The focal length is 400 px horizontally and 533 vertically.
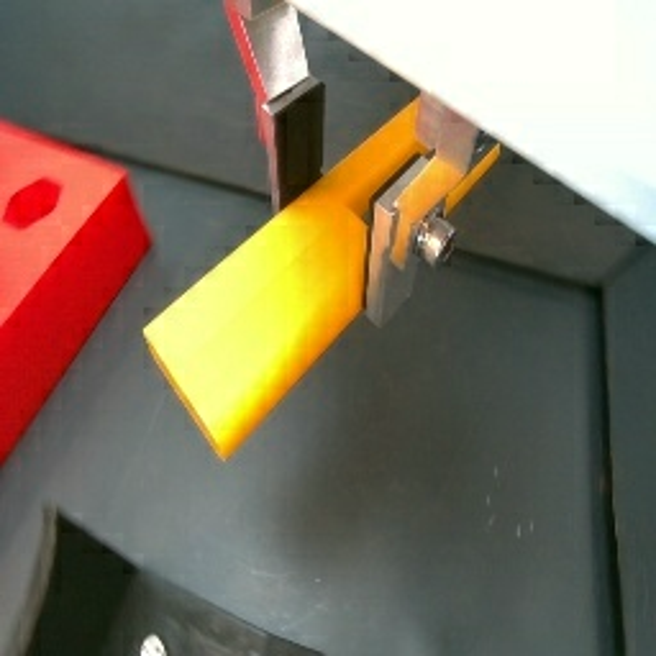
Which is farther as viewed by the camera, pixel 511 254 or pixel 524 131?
pixel 511 254

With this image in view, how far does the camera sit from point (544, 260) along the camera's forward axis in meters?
0.262

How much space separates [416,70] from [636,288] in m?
0.241

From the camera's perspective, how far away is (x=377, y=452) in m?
0.224

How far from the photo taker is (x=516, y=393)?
236 mm

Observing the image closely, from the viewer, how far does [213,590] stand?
0.197 m

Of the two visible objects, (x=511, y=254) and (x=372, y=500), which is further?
(x=511, y=254)

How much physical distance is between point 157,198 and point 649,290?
0.346m

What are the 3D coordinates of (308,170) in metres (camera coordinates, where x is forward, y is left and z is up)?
(0.146, 0.004, 0.043)

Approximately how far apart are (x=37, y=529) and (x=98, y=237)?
13.4 cm

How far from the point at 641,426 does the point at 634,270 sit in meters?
0.082

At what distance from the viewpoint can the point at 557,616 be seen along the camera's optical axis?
7.27 inches

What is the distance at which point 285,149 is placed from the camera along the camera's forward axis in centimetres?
13.3

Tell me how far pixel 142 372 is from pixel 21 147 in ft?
0.519

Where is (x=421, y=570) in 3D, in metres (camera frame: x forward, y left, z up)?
(0.196, -0.050, -0.090)

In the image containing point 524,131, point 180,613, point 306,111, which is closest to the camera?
point 524,131

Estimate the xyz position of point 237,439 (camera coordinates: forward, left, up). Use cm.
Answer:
(11.3, 2.3, -2.4)

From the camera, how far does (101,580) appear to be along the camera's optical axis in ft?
0.564

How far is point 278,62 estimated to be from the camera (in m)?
0.121

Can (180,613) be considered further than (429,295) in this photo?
No

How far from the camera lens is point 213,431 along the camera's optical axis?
107 mm

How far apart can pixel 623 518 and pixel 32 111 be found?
49.8 cm

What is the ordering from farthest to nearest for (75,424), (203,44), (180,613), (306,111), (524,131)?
1. (203,44)
2. (75,424)
3. (180,613)
4. (306,111)
5. (524,131)
